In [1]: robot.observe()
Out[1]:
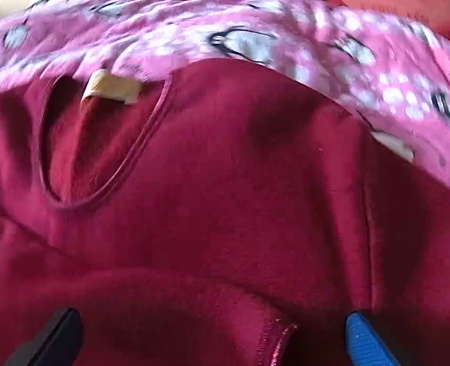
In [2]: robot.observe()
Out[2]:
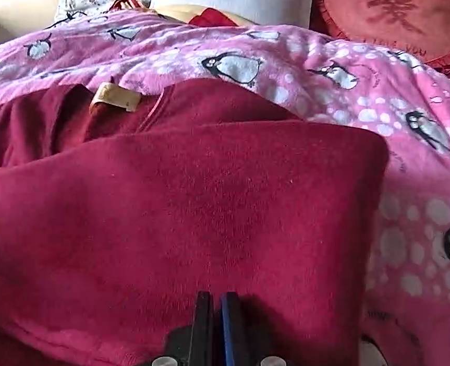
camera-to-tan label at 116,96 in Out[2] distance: 21.8 cm
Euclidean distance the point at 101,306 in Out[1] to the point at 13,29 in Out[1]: 36.7 cm
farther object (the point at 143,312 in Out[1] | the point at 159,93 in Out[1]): the point at 159,93 in Out[1]
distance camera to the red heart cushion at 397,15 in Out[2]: 52.8 cm
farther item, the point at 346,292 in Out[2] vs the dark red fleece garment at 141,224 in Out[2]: the dark red fleece garment at 141,224 in Out[2]
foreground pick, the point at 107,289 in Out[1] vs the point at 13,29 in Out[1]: the point at 107,289 in Out[1]
